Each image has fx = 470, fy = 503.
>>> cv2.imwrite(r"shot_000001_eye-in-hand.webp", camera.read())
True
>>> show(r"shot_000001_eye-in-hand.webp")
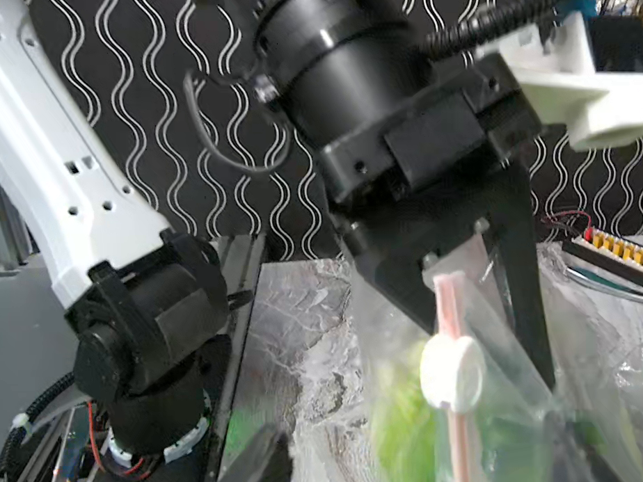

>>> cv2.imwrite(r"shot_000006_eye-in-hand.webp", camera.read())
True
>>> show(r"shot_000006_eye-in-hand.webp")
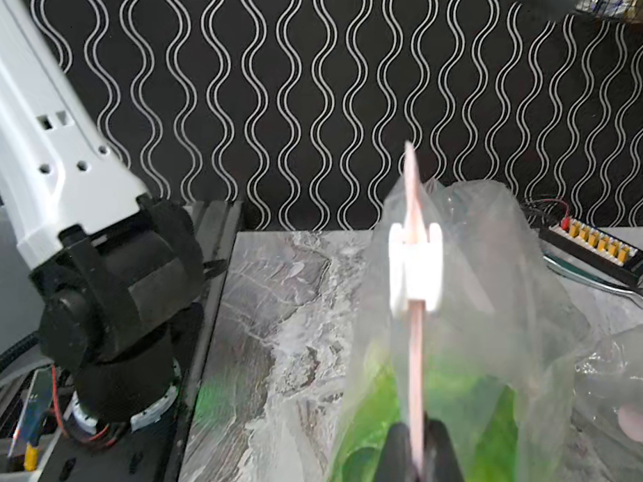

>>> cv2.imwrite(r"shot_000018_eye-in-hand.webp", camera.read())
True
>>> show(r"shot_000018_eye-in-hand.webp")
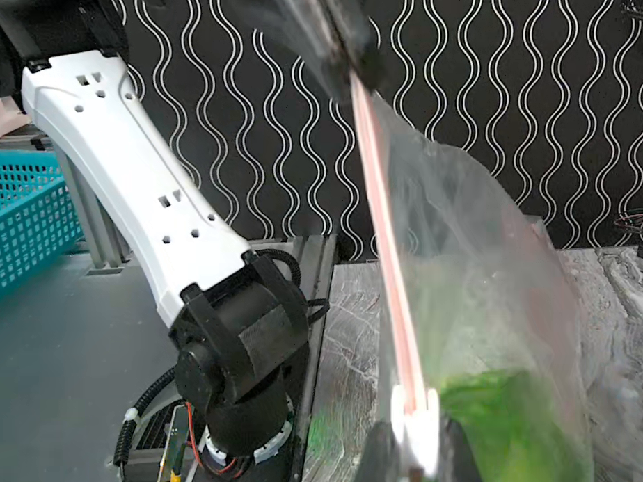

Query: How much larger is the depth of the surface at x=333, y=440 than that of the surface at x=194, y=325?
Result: 3.4 inches
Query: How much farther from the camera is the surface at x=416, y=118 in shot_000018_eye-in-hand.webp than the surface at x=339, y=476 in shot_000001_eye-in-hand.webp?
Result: 8.7 inches
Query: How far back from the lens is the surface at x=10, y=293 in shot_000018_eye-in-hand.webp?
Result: 26.6 inches
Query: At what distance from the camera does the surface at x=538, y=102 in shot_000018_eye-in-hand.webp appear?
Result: 22.0 inches
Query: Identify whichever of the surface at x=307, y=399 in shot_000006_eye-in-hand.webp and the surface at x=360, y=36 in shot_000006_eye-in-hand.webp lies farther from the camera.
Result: the surface at x=360, y=36 in shot_000006_eye-in-hand.webp
